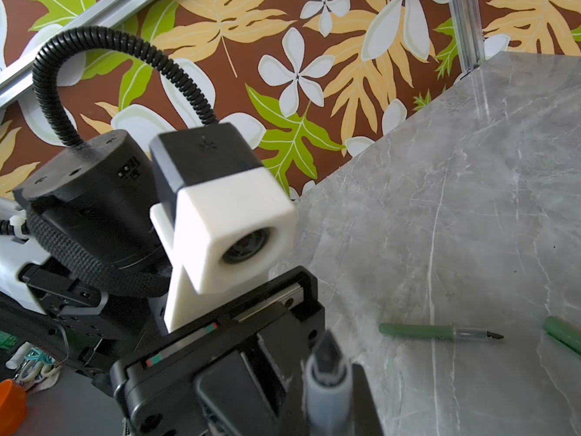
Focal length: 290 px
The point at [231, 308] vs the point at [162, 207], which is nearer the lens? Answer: The point at [162, 207]
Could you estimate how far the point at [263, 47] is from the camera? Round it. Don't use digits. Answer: Twenty-one inches
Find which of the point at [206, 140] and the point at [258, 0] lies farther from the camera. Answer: The point at [258, 0]
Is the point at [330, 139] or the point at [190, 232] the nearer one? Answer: The point at [190, 232]
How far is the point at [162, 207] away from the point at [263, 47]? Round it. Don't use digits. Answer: Twenty inches
